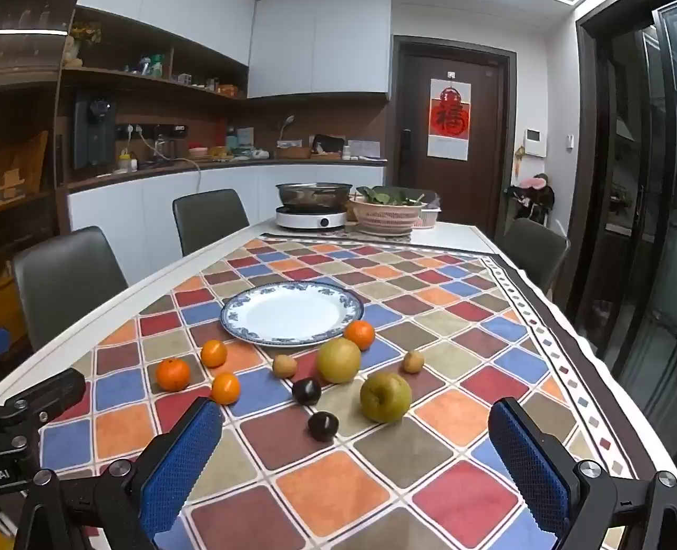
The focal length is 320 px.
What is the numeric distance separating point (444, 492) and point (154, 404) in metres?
0.299

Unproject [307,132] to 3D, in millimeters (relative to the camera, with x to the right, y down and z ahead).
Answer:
(-246, -1109, 2341)

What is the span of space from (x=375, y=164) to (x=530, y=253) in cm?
154.1

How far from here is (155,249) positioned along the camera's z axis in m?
1.279

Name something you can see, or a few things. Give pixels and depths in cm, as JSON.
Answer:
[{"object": "tablecloth", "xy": [330, 497], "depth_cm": 20.5}, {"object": "white induction cooker", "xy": [313, 216], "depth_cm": 101.2}]

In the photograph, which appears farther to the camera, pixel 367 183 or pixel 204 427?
pixel 367 183

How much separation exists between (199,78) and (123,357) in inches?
87.65

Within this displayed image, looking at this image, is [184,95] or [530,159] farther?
[530,159]

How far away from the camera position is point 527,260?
817 millimetres

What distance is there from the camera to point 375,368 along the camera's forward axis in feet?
1.220

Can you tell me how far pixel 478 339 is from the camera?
433 mm

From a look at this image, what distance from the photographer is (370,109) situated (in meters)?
2.213

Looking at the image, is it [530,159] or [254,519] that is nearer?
[254,519]

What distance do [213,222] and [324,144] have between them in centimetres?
142.7

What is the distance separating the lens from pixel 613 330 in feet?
4.131

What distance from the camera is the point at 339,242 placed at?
3.074ft

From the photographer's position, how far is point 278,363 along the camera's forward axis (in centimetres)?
34.4

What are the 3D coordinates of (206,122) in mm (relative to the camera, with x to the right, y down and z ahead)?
(-994, -1154, 2103)
